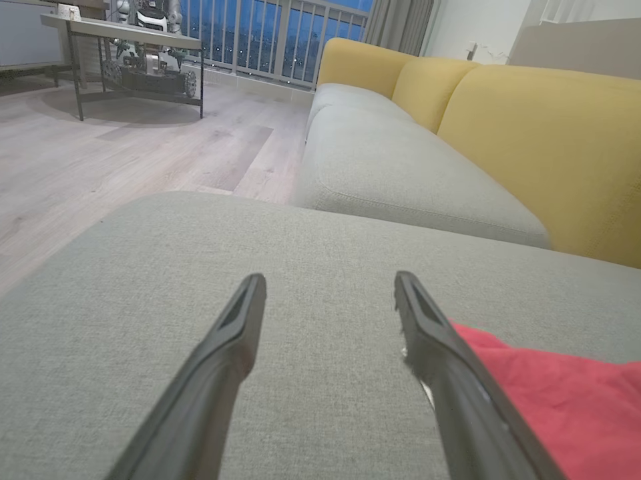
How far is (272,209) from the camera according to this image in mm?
453

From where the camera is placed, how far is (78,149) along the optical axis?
1395 millimetres

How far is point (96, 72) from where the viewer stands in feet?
8.362

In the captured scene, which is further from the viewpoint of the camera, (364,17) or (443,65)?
(364,17)

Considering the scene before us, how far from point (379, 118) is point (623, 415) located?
1315 millimetres

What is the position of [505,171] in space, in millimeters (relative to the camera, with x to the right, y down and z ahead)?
(565, -210, 988)

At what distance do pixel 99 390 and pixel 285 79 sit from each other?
3.995 m

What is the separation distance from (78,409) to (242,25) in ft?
13.407

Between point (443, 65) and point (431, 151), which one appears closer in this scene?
point (431, 151)

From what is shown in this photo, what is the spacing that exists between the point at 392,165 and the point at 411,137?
16.15 inches

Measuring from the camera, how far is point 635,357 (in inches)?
11.29

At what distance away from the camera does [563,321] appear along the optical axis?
31.7 cm

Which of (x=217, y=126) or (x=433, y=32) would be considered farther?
(x=433, y=32)

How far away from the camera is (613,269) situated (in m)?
0.490

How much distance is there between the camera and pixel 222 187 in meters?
1.355

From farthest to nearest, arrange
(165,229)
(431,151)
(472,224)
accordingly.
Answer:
(431,151), (472,224), (165,229)

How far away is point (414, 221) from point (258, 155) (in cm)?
132.2

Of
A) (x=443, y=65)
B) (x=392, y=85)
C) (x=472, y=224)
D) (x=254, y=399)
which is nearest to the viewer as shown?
(x=254, y=399)

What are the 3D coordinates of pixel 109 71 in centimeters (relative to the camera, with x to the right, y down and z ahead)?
(-152.4, -122.3, 239.3)

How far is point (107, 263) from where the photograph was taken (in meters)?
0.294

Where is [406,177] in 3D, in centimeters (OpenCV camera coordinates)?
(18.9, -13.9, 72.2)

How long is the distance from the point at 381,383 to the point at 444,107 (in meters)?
1.687

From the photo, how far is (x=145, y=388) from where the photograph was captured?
0.193 meters
